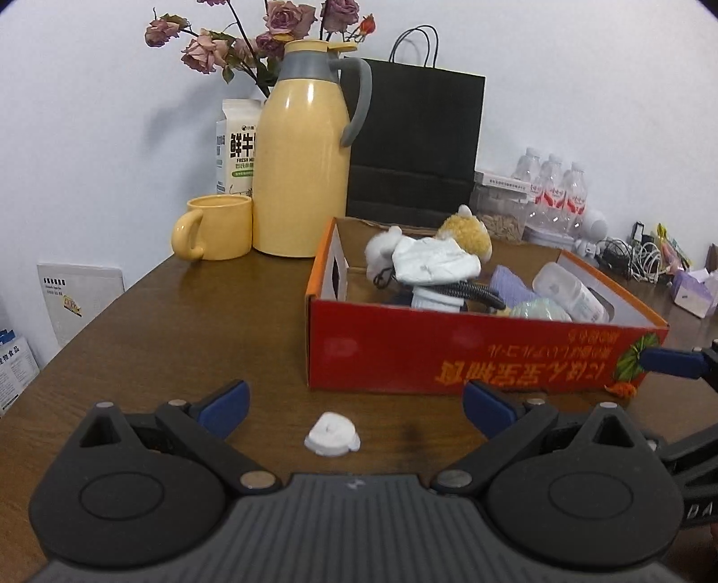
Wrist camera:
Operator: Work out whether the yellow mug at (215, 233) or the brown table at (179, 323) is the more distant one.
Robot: yellow mug
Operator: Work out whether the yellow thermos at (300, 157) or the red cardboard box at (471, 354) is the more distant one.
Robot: yellow thermos
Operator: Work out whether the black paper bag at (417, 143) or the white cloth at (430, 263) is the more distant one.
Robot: black paper bag
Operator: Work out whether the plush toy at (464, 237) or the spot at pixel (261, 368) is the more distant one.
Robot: plush toy at (464, 237)
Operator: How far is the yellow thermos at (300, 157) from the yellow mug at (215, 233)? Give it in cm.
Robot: 15.0
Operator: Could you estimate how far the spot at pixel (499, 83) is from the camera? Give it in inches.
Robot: 21.8
